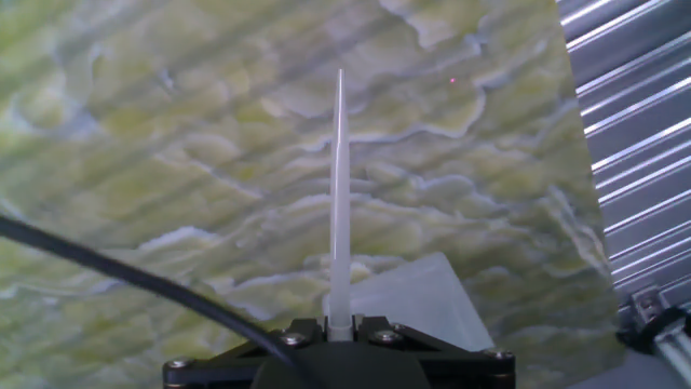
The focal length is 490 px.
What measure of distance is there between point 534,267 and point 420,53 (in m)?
0.252

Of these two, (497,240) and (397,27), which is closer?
(397,27)

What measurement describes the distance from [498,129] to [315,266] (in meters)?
0.192

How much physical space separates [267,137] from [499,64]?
175mm

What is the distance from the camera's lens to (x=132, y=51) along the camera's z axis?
308 millimetres

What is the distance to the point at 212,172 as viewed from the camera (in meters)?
0.363

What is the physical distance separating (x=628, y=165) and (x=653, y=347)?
0.725 feet

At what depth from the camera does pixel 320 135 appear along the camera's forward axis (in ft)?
1.182

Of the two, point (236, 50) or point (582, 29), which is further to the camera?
point (582, 29)

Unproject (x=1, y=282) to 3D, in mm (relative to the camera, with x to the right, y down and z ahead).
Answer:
(-276, 74, 388)

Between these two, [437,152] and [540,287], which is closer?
[437,152]

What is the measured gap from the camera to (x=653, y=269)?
1.659 feet

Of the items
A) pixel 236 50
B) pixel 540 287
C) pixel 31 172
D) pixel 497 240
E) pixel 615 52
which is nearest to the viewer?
pixel 236 50

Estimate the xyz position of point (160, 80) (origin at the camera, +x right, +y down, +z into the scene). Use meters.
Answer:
(-0.123, -0.072, 0.321)

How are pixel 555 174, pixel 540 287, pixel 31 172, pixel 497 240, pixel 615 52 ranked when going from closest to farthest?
pixel 31 172
pixel 615 52
pixel 555 174
pixel 497 240
pixel 540 287

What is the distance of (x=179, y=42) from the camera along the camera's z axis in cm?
30.9

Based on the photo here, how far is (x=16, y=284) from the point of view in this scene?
391 millimetres

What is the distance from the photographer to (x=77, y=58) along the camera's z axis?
0.306 metres

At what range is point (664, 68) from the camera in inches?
14.95

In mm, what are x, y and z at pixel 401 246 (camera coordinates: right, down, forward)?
(46, 51, 432)

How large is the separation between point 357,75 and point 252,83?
7.3 centimetres

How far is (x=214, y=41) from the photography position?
0.312m

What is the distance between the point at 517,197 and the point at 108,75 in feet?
1.075
